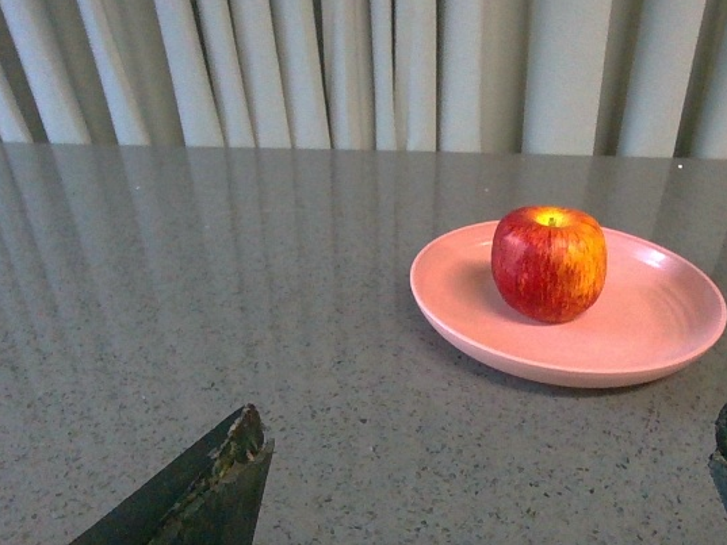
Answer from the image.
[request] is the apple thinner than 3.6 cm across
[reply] No.
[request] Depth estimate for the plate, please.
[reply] 33.2 cm.
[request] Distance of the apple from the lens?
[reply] 30.9 cm.
